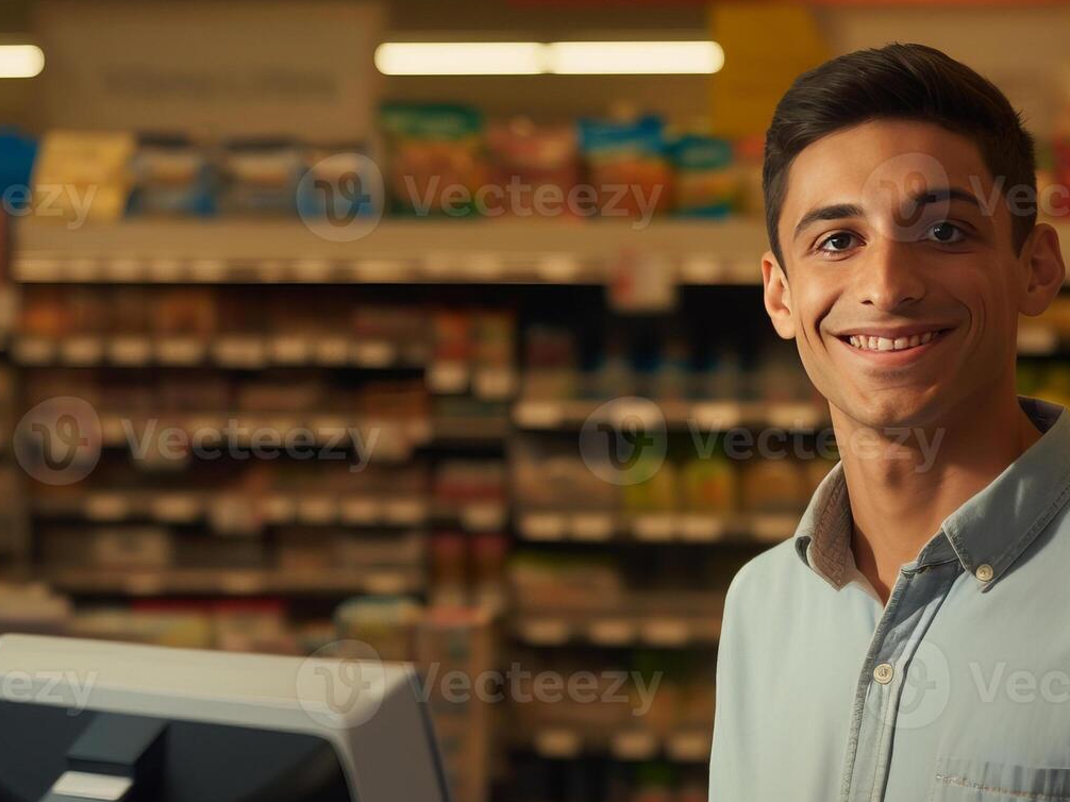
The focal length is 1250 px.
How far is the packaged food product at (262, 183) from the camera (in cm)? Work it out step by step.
Edges: (221, 167), (305, 167)
Real span ≈ 26.4 cm
Span in the image = 305 − 221 = 84 px
Depth = focal length × real span / span in the image = 1250 × 26.4 / 84 = 392.9 cm
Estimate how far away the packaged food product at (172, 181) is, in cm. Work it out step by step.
Edges: (131, 177), (217, 178)
Real span ≈ 27.0 cm
Span in the image = √((217 − 131)² + (178 − 177)²) = 86 px
Depth = focal length × real span / span in the image = 1250 × 27.0 / 86 = 392.4 cm
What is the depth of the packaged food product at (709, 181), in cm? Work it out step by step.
Edges: (705, 133), (705, 219)
Real span ≈ 25.8 cm
Span in the image = 219 − 133 = 86 px
Depth = focal length × real span / span in the image = 1250 × 25.8 / 86 = 375.0 cm
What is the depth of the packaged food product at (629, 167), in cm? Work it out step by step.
Edges: (638, 115), (637, 220)
Real span ≈ 32.0 cm
Span in the image = √((638 − 637)² + (220 − 115)²) = 105 px
Depth = focal length × real span / span in the image = 1250 × 32.0 / 105 = 381.0 cm
